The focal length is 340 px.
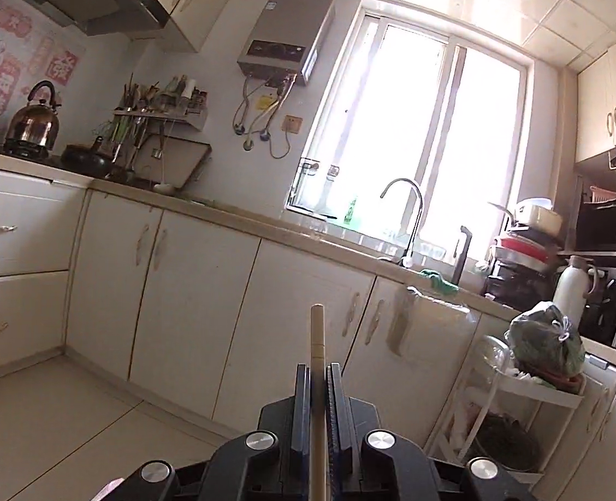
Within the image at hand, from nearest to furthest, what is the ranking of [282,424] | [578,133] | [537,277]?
[282,424]
[537,277]
[578,133]

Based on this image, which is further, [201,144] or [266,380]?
[201,144]

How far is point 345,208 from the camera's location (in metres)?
1.624

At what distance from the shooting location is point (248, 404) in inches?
40.78

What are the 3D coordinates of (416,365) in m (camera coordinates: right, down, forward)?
(0.344, 0.356, 0.974)

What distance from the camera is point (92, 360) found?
110.5 cm

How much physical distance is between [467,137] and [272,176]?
104.7 cm

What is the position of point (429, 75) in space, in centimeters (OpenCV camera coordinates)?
(67.6, -101.6, 164.4)

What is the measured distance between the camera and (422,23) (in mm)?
1631

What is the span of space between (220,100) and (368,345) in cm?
139.3

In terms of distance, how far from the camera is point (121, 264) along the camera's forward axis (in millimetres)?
1083

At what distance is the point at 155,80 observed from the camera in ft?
5.261

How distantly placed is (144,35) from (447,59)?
170.5cm

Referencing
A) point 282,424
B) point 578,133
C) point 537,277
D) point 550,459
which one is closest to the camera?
point 282,424

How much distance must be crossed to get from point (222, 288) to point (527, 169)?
1585mm

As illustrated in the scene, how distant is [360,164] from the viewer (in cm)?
164.0

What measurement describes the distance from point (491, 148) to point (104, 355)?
2085mm

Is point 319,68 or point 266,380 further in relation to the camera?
point 319,68

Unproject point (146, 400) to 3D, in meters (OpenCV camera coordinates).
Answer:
(-0.623, 0.554, 1.086)

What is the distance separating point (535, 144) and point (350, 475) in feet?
6.417

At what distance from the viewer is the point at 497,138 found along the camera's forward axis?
157.3 centimetres

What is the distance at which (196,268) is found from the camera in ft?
3.460
